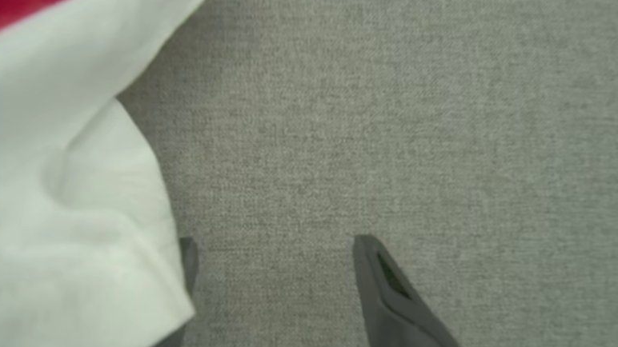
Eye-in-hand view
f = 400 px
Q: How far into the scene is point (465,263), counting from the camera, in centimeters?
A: 11.7 centimetres.
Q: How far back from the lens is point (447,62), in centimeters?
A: 13.0 centimetres.
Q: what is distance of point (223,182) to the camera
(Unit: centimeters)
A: 10.9 centimetres.
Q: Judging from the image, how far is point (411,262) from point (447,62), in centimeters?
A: 6.2 centimetres.
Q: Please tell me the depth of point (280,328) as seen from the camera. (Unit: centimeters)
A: 10.4 centimetres.
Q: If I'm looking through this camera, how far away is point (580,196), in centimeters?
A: 12.8 centimetres.
